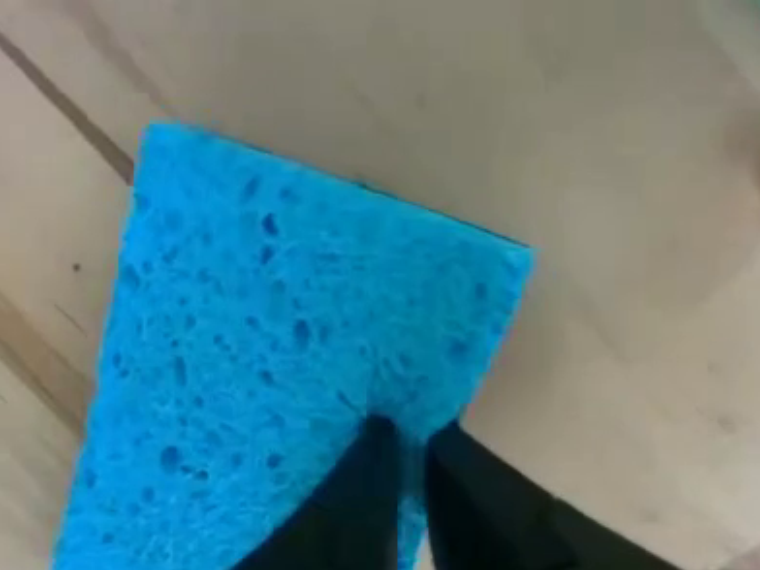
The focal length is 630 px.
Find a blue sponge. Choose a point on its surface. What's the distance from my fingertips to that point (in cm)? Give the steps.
Where the fingertips would meet: at (426, 455), depth: about 10.9 cm
Blue sponge: at (270, 369), depth: about 10.5 cm
Ahead = object depth - fingertip depth = 10.5 - 10.9 = -0.4 cm
Right of the fingertips: about -2.6 cm
Down from the fingertips: about -1.5 cm
Straight-line distance = sqrt(ahead^2 + right^2 + down^2) = sqrt((-0.4)^2 + (-2.6)^2 + (-1.5)^2) = 3.0 cm
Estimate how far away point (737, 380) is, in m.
0.113
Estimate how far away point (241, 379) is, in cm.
10.6
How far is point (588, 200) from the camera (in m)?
0.108
